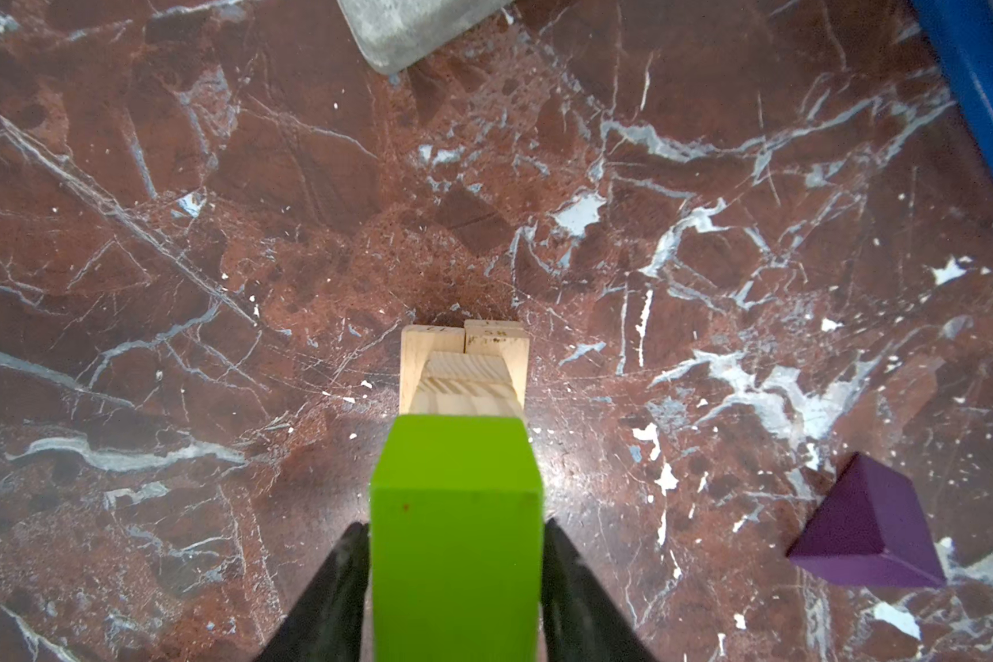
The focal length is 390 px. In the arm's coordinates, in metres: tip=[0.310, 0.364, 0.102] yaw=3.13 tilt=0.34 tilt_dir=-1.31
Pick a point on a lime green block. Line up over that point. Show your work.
Lime green block: pixel (455, 582)
Spot straight below the gripper: (443, 541)
Error right in the image ≈ 0.005 m
Error up in the image ≈ 0.012 m, ignoring height (the point only appears below the landing spot because of the viewpoint)
Image right, in the arm's axes = (cos(yaw), sin(yaw)) = (cos(3.13), sin(3.13)) = (-1.000, 0.012)
Image up, in the arm's axes = (-sin(yaw), cos(yaw)) = (-0.012, -1.000)
Move = error right × image right + error up × image up = 0.005 × (-1.000, 0.012) + 0.012 × (-0.012, -1.000) = (-0.005, -0.012) m
Target = tip + move = (0.310, 0.364) + (-0.005, -0.012) = (0.305, 0.352) m
Length of the move = √((-0.005)² + (-0.012)²) = 0.013 m
Lined up already (within 0.02 m)? 0.013 < 0.02, so yes
